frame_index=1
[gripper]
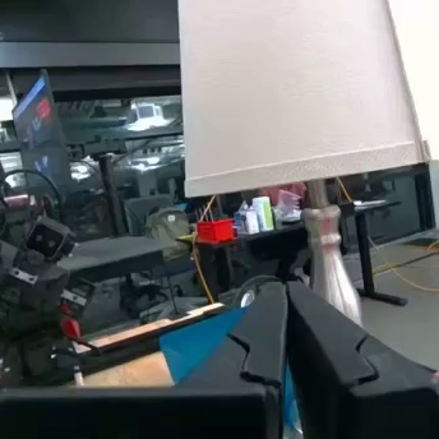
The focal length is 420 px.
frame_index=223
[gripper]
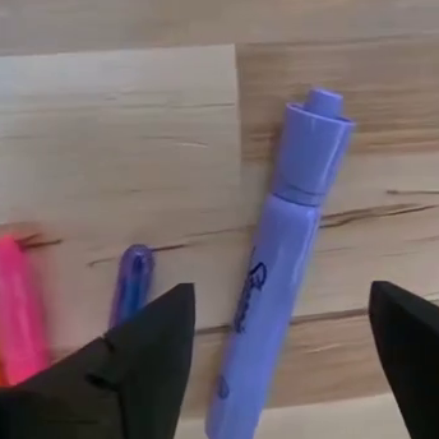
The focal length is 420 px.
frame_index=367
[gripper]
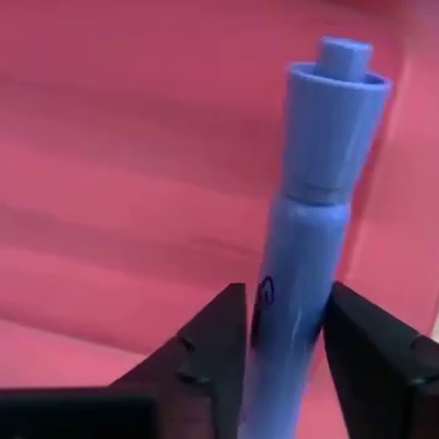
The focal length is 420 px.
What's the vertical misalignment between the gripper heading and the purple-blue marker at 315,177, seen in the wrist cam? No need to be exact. Up by 36 mm.
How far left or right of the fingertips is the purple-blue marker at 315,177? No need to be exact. Right by 3 mm.
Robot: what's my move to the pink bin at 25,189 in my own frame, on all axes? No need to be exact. Left by 106 mm / up by 9 mm / forward by 74 mm.
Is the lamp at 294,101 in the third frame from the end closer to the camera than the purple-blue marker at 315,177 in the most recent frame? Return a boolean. False
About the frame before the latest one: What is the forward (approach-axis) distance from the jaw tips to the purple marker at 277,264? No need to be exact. 18 mm.
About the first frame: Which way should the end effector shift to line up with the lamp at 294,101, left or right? Right.
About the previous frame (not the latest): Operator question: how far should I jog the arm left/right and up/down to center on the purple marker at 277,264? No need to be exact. Left by 2 mm / up by 1 mm.
